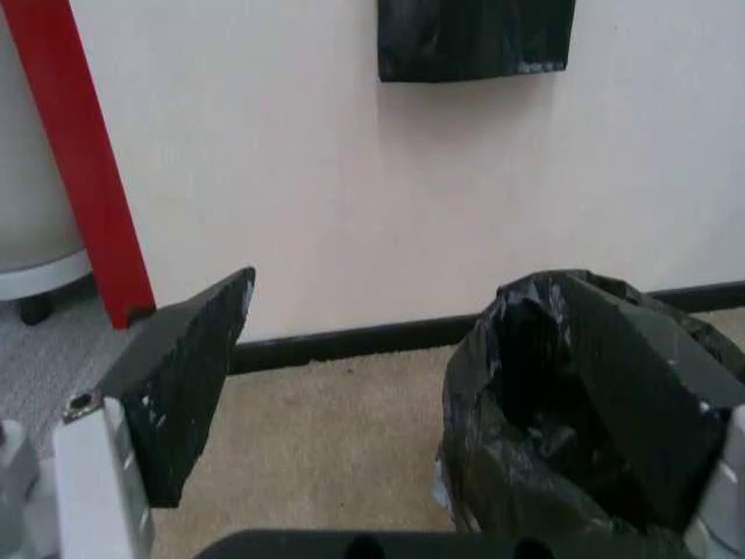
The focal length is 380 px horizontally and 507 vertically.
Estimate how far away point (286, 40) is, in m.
0.53
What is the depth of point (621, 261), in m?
0.77
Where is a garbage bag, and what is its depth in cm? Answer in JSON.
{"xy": [431, 40], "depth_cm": 48.5}
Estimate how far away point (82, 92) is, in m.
0.64
